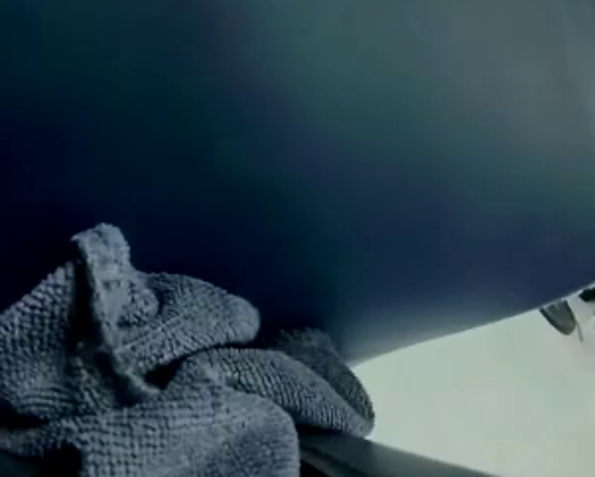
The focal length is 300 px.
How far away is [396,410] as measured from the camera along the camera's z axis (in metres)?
0.82

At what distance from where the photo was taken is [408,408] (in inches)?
33.12

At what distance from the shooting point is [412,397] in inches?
34.05

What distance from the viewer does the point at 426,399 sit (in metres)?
0.88

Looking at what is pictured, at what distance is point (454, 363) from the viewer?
980mm

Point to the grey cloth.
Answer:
[162,412]

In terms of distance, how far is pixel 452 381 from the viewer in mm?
936
